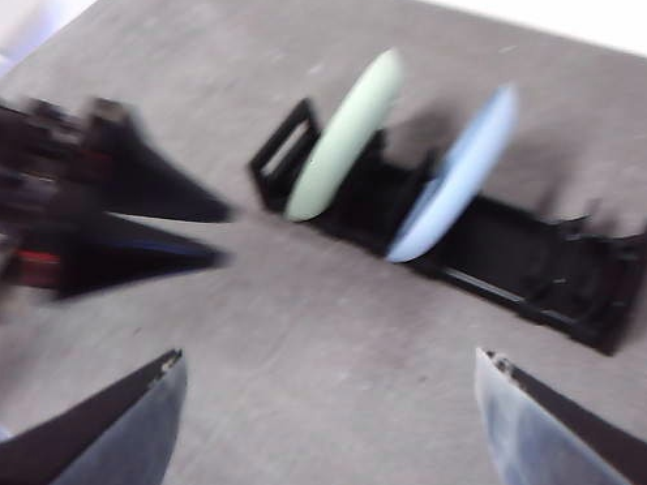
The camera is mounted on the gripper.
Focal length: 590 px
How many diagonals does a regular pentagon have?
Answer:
A regular pentagon has five diagonals.
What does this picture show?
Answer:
Two pastel plates stand in a black rack on a grey surface, with dark gripper parts in view.
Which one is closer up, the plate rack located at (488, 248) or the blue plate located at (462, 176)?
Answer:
The blue plate
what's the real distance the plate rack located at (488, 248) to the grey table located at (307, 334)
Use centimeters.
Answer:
Roughly 21.0 cm
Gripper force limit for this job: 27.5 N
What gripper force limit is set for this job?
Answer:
The gripper force limit is 27.5 N.
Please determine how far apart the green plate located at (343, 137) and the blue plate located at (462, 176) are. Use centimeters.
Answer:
Roughly 12.1 cm
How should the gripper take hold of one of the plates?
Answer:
Gently pinch its exposed rim.
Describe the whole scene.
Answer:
A black rack sits on a grey surface, holding a pale green plate and a light blue plate upright, with empty room at its right end. A blurry black gripper with pointed fingers reaches in from the left. The tips of the camera's own gripper show at the bottom corners.
